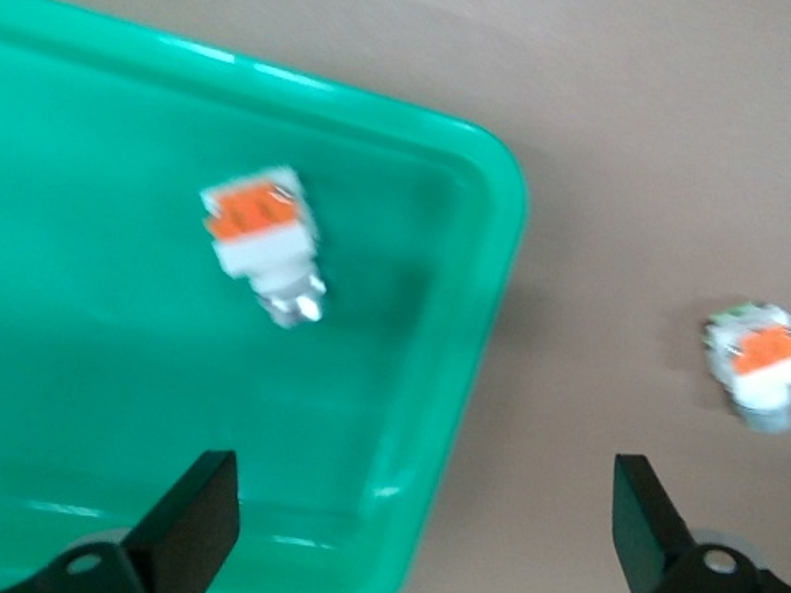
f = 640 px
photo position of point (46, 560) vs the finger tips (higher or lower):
lower
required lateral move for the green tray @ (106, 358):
left
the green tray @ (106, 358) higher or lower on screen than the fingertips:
higher
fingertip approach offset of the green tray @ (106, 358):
0.128 m
